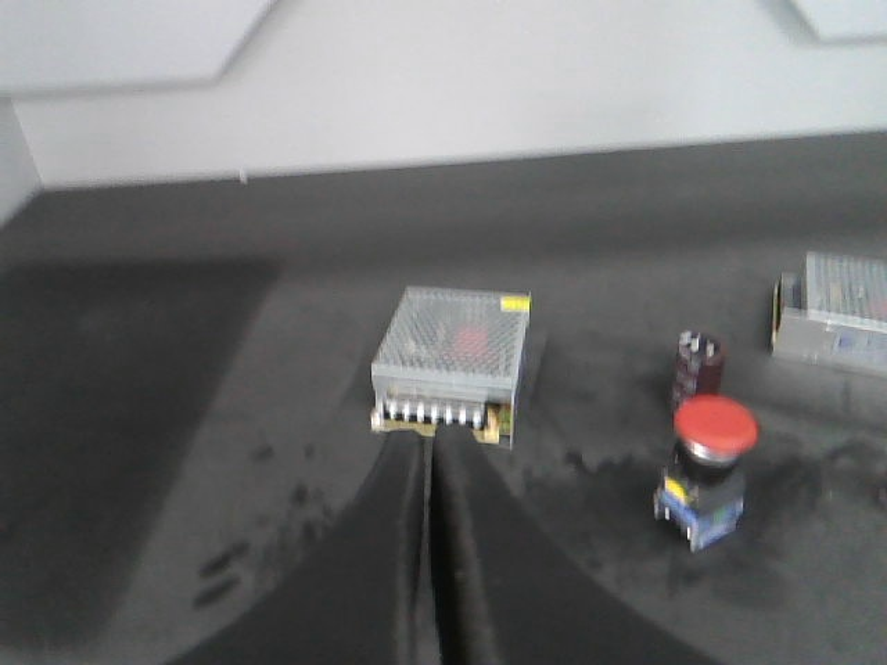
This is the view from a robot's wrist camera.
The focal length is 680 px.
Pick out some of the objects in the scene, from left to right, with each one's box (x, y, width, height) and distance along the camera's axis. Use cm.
metal mesh box: [371, 287, 160, 158]; 46.5 cm
dark red can: [671, 330, 54, 80]; 43.6 cm
metal mesh box: [772, 252, 115, 122]; 48.5 cm

